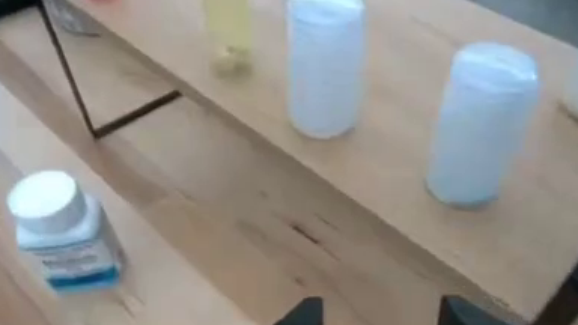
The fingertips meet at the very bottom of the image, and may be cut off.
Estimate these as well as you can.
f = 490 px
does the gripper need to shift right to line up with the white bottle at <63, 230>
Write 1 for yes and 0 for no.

0

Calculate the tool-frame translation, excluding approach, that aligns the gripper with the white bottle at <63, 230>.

It's 7.0 inches left and 1.8 inches down.

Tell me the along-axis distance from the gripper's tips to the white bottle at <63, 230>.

7.3 inches from the fingertips.

